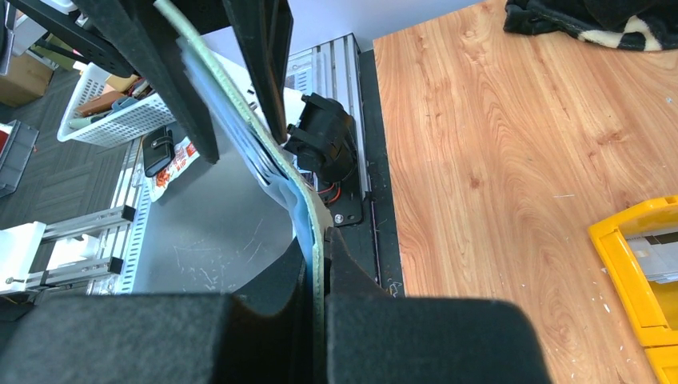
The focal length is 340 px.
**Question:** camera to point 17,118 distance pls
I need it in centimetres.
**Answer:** It's 327.4 cm away.

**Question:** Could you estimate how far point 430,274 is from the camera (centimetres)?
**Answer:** That's 44.2 cm.

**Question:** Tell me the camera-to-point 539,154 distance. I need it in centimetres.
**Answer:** Close to 45.2 cm.

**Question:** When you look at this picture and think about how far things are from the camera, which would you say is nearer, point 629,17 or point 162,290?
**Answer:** Point 629,17 is closer.

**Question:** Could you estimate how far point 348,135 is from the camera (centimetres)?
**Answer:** 54.6 cm from the camera.

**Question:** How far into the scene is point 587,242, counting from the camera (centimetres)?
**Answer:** The camera is 39.0 cm from point 587,242.

